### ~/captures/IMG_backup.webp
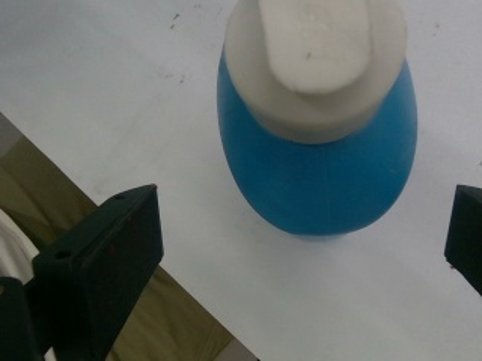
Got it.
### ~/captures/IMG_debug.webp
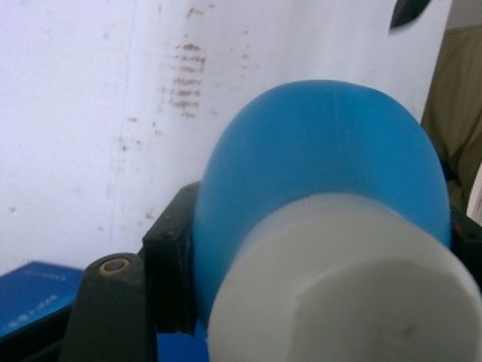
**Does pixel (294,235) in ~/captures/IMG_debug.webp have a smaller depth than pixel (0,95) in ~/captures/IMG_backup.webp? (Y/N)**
Y.

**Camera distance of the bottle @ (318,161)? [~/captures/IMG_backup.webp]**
70 mm.

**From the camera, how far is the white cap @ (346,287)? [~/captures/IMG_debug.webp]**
50 mm.

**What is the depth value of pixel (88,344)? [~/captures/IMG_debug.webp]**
55 mm.

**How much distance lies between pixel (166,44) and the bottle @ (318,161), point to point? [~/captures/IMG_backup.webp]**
256 mm.

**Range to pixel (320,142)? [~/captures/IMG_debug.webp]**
78 mm.

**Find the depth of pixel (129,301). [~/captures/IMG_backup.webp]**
80 mm.

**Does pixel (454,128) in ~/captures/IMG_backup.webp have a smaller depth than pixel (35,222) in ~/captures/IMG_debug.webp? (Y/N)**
Y.

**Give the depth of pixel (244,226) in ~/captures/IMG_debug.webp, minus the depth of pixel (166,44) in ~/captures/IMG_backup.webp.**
-212 mm.

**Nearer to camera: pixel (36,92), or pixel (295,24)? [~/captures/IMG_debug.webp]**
Pixel (295,24).

